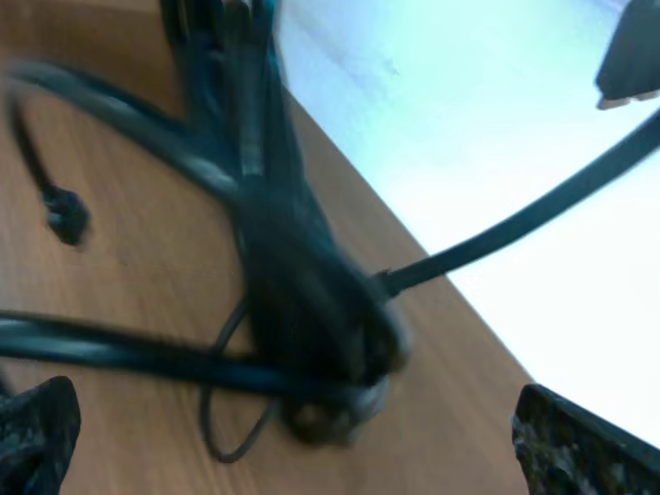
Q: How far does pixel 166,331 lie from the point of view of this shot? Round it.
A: 43 centimeters
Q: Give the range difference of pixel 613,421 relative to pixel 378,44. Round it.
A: -18 centimeters
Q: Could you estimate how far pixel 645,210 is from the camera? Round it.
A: 47 centimeters
